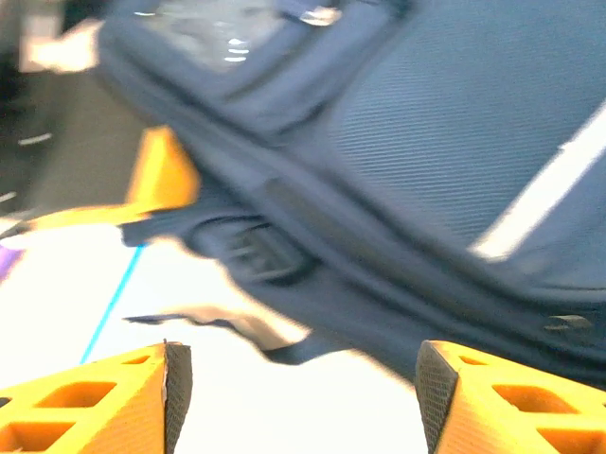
Could you work out the distance between the spot at pixel (488, 279) and the spot at pixel (455, 365) in inches? 3.1 in
Using depth, how far is the spot at pixel (110, 206) from the spot at pixel (531, 62) in inches? 7.9 in
Is it the spot at pixel (226, 112) or the spot at pixel (110, 206) that's closer to the camera? the spot at pixel (110, 206)
Is the separation between the spot at pixel (531, 62) and the camera under 4.9 in? Answer yes or no. no
how much deeper in the frame is the spot at pixel (98, 238) than the spot at pixel (488, 279)
Answer in inches. 5.9 in
Is the camera closer to the spot at pixel (38, 91) than to the spot at pixel (455, 365)? Answer yes or no. no
